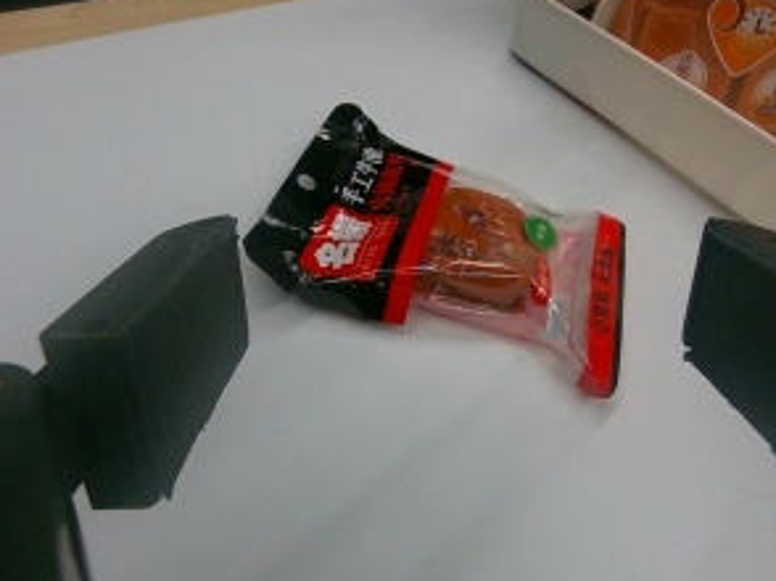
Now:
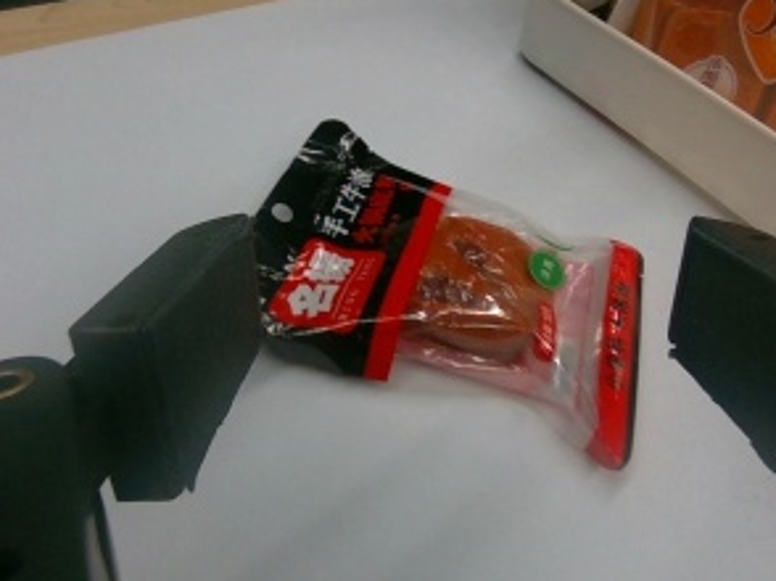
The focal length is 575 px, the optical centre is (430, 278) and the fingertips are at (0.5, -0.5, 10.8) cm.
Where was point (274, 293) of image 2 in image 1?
[303, 249]
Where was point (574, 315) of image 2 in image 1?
[565, 272]
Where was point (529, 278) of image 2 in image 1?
[526, 239]
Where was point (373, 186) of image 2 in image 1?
[384, 162]
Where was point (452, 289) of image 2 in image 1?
[459, 246]
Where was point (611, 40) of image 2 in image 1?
[595, 38]
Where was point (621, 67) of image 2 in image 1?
[605, 62]
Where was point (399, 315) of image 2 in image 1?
[414, 266]
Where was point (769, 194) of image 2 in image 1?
[737, 172]
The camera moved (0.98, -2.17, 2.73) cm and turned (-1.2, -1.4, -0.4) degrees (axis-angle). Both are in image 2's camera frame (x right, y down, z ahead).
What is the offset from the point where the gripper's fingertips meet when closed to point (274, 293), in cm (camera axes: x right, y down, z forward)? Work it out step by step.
Same point in image 1: (303, 249)
Lens distortion: small
Without the rotation = (303, 249) rotated by (1.2, 1.4, 0.4) degrees = (318, 236)
Disparity in y = 236 - 293 = -57 px
Pixels from centre = 236 - 278 = -42 px
Depth = (focal length * move down - pixels from centre * move ahead) / disparity = (575 * (-2.17) - (-42) * 2.73) / (-57) = (-1247.75 - (-114.66)) / (-57) = -1133.09 / (-57) = 19.9 cm
Right of the camera = (x - centre x) * depth / focal length = (274 - 430) * 19.9 / 575 = -5.4 cm
Down from the camera = (y - centre y) * depth / focal length = (293 - 278) * 19.9 / 575 = 0.5 cm
From the fingertips = (right, down, depth) - fingertips = (-5.4, 0.5, 19.9) - (0.5, -0.5, 10.8) = (-5.9, 1.0, 9.1) cm
Would the fingertips close on that exact spot? no
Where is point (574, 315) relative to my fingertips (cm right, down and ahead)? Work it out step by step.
Same point in image 1: (565, 272)
Lens distortion: small
Without the rotation = (565, 272) rotated by (1.2, 1.4, 0.4) degrees = (580, 261)
Disparity in y = 261 - 315 = -54 px
Pixels from centre = 261 - 278 = -17 px
Depth = (focal length * move down - pixels from centre * move ahead) / disparity = (575 * (-2.17) - (-17) * 2.73) / (-54) = (-1247.75 - (-46.41)) / (-54) = -1201.34 / (-54) = 22.2 cm
Right of the camera = (x - centre x) * depth / focal length = (574 - 430) * 22.2 / 575 = 5.6 cm
Down from the camera = (y - centre y) * depth / focal length = (315 - 278) * 22.2 / 575 = 1.4 cm
From the fingertips = (right, down, depth) - fingertips = (5.6, 1.4, 22.2) - (0.5, -0.5, 10.8) = (5.1, 1.9, 11.4) cm
Would the fingertips close on that exact spot? no
